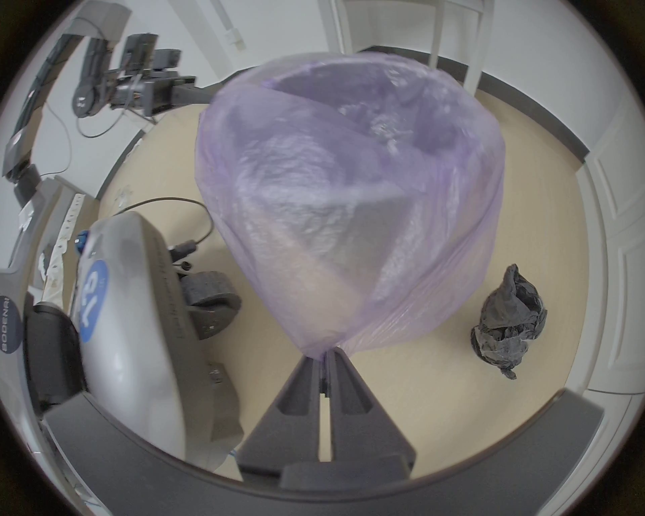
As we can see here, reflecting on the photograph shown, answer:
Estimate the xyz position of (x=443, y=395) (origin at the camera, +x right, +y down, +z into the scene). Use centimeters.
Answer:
(21.0, 23.6, 21.1)

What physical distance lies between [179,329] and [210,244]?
1.031 feet

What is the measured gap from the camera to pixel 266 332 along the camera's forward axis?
1.001 ft

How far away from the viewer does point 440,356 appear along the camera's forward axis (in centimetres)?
23.4

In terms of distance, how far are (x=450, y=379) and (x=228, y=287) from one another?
41.3 cm

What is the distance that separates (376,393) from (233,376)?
27.8 cm

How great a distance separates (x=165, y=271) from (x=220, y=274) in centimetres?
11.5

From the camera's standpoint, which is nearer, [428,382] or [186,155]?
[428,382]

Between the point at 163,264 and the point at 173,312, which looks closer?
the point at 173,312

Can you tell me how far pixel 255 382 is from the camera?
0.923 feet

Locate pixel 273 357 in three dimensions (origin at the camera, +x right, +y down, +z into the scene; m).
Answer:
(-0.089, 0.183, 0.289)

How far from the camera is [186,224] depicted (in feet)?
1.449

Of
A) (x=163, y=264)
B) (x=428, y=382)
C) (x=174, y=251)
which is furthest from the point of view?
(x=174, y=251)

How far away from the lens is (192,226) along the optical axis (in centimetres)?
43.2

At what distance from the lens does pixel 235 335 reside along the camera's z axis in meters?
0.314

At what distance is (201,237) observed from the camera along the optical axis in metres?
0.410

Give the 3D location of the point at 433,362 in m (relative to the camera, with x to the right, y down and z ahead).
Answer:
(0.187, 0.174, 0.234)

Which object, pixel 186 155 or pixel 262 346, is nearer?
pixel 262 346

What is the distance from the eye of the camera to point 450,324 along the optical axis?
0.802 ft

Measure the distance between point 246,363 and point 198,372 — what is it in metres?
0.197

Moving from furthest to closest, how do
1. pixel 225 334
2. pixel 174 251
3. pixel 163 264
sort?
1. pixel 225 334
2. pixel 174 251
3. pixel 163 264

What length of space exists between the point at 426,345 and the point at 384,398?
0.371 feet

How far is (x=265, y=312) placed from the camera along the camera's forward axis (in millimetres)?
316
